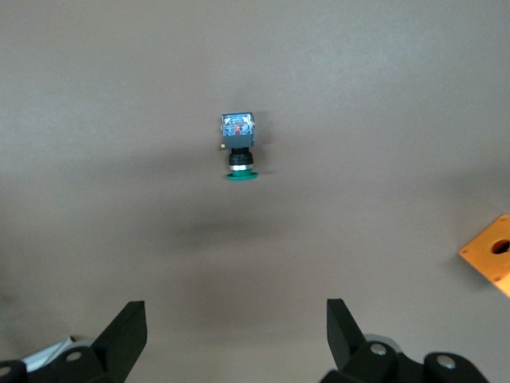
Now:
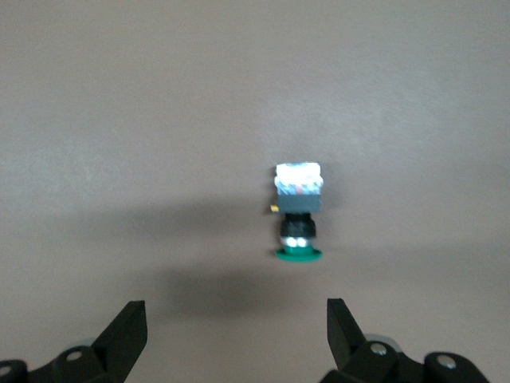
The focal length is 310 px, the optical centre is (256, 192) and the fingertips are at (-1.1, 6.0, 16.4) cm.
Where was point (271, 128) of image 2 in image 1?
[218, 88]
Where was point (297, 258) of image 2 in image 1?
[240, 178]
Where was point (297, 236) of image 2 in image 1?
[240, 164]
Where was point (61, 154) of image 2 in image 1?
[70, 114]
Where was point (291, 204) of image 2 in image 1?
[233, 142]
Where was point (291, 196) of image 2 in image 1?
[232, 136]
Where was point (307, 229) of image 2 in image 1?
[246, 158]
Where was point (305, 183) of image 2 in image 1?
[242, 127]
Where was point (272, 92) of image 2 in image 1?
[217, 61]
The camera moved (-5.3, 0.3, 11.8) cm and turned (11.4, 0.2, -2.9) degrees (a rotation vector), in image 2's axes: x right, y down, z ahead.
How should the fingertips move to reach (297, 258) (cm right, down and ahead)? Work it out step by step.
In image 1: (240, 178)
Lens distortion: small
Corrected for the turn = (240, 178) rotated by (-11.4, -0.2, 2.9) degrees = (238, 239)
Disparity in x = 238 - 297 = -59 px
Pixels from centre = 238 - 256 = -18 px
Depth = (focal length * move right - pixels from centre * move ahead) / disparity = (310 * (-5.3) - (-18) * 11.8) / (-59) = (-1643 - (-212.4)) / (-59) = -1430.6 / (-59) = 24.2 cm
Right of the camera = (x - centre x) * depth / focal length = (297 - 256) * 24.2 / 310 = 3.2 cm
Down from the camera = (y - centre y) * depth / focal length = (258 - 192) * 24.2 / 310 = 5.2 cm
Offset = (right, down, depth) - fingertips = (3.2, 5.2, 24.2) - (-1.1, 6.0, 16.4) = (4.3, -0.8, 7.8) cm
Between the fingers? no
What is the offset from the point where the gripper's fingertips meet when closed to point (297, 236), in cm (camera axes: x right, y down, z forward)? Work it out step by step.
In image 1: (240, 164)
Lens distortion: small
Corrected for the turn = (240, 164) rotated by (-11.4, -0.2, 2.9) degrees = (239, 225)
Disparity in x = 239 - 297 = -58 px
Pixels from centre = 239 - 256 = -17 px
Depth = (focal length * move right - pixels from centre * move ahead) / disparity = (310 * (-5.3) - (-17) * 11.8) / (-58) = (-1643 - (-200.6)) / (-58) = -1442.4 / (-58) = 24.9 cm
Right of the camera = (x - centre x) * depth / focal length = (297 - 256) * 24.9 / 310 = 3.3 cm
Down from the camera = (y - centre y) * depth / focal length = (236 - 192) * 24.9 / 310 = 3.5 cm
Offset = (right, down, depth) - fingertips = (3.3, 3.5, 24.9) - (-1.1, 6.0, 16.4) = (4.4, -2.5, 8.5) cm
Between the fingers? no
